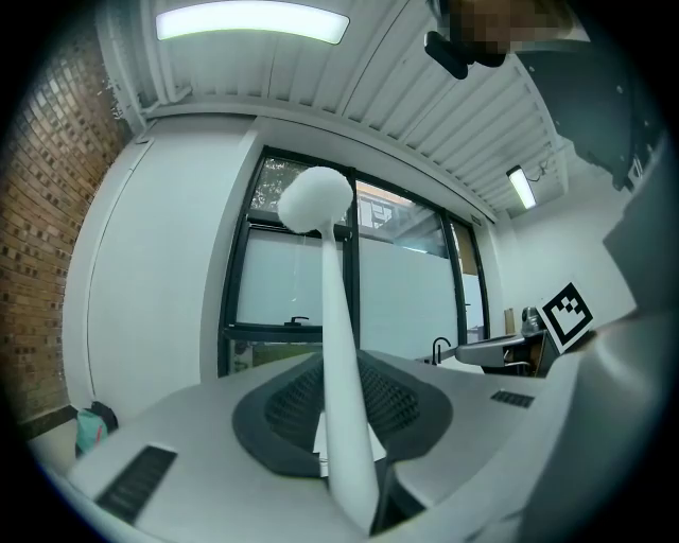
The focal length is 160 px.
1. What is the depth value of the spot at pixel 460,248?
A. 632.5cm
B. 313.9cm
B.
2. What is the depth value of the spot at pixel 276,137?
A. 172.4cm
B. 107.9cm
A.
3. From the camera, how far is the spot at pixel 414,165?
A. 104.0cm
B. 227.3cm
B.
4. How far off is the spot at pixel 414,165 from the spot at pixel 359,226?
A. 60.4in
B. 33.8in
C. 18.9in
A.
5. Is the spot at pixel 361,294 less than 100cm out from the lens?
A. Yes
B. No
B.
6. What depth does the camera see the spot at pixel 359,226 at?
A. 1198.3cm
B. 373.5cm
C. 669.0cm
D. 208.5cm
D.
